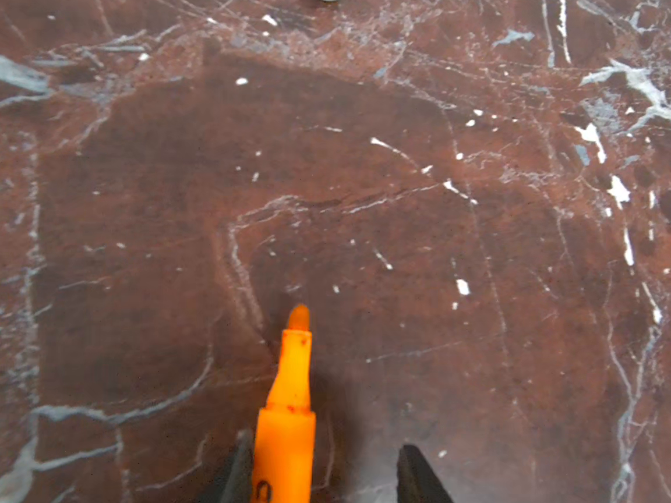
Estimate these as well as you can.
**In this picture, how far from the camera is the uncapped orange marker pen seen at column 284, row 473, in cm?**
Seen from the camera, the uncapped orange marker pen seen at column 284, row 473 lies at a depth of 8.8 cm.

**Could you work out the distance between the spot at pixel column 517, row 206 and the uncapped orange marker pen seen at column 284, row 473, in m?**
In the real scene, the spot at pixel column 517, row 206 and the uncapped orange marker pen seen at column 284, row 473 are separated by 0.115 m, point to point.

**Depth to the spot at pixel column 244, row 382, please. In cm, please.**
Relative to the camera, the spot at pixel column 244, row 382 sits at a depth of 10.9 cm.

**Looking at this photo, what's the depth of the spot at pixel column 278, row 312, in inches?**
From the viewpoint of this photo, the spot at pixel column 278, row 312 is 4.6 in away.

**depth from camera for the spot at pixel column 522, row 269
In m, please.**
From the lens, the spot at pixel column 522, row 269 is about 0.141 m away.

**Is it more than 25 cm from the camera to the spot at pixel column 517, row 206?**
No.

